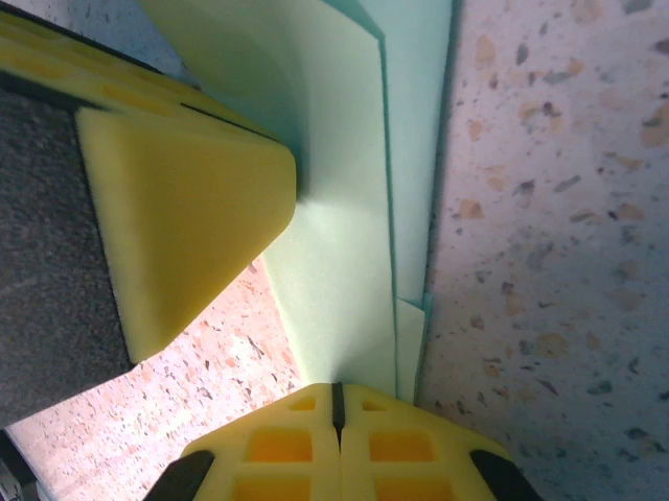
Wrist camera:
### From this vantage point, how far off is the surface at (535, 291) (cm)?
6.3 centimeters

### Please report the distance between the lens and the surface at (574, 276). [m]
0.059 meters

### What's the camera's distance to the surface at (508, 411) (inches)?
2.8 inches

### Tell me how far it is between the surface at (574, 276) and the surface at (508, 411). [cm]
2.8 centimeters

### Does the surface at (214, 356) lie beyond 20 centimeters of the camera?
No

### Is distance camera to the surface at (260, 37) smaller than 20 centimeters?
Yes

